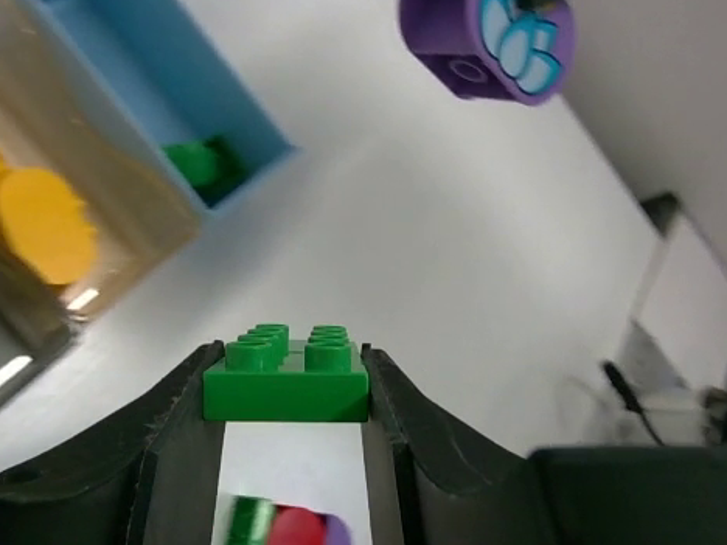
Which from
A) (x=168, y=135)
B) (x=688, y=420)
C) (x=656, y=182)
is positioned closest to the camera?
(x=168, y=135)

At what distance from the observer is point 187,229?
315 mm

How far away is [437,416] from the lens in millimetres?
98

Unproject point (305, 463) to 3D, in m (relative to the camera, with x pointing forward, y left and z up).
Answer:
(0.384, 0.037, -0.122)

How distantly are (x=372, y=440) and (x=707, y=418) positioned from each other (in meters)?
0.494

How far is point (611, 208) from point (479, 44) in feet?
1.754

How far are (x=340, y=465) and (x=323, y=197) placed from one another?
0.189 m

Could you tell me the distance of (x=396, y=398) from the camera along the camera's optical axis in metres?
0.106

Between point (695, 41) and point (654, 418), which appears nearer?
point (654, 418)

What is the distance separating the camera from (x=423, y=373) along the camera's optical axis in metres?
0.462

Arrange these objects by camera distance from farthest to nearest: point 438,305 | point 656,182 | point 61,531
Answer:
point 656,182 → point 438,305 → point 61,531

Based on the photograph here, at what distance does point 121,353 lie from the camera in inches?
13.16

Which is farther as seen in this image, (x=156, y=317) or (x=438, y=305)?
(x=438, y=305)

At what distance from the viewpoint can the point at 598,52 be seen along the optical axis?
2.242 feet

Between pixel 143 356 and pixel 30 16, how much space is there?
19.0cm

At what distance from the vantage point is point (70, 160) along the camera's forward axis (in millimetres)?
342

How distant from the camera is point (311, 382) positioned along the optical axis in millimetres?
115

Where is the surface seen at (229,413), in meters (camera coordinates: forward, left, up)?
(0.114, 0.026, -0.027)

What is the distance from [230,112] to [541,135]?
379 millimetres

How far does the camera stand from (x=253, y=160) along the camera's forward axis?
37.5 centimetres

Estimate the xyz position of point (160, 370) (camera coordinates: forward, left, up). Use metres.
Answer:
(0.345, 0.118, -0.057)

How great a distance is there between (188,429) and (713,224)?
77.9cm

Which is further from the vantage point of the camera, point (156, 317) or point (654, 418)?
point (654, 418)
